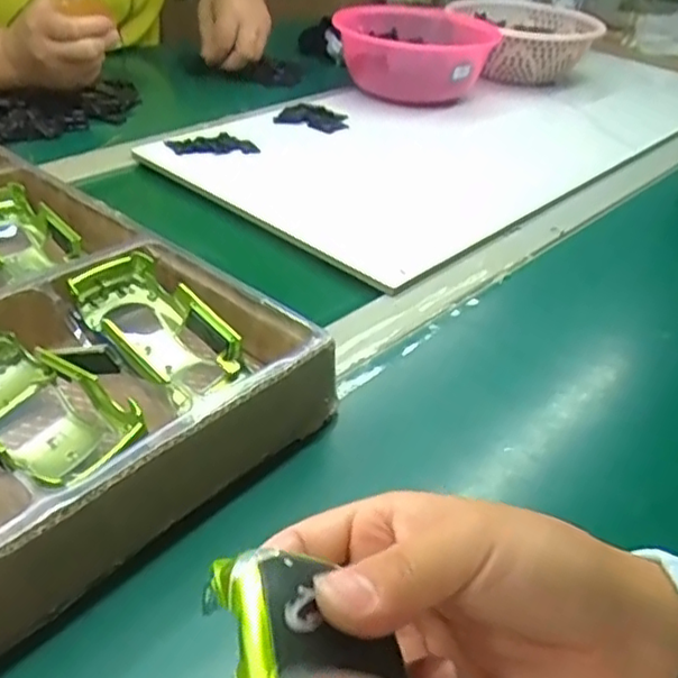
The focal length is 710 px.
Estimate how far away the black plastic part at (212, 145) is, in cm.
67.2
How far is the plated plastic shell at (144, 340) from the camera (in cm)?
40.6
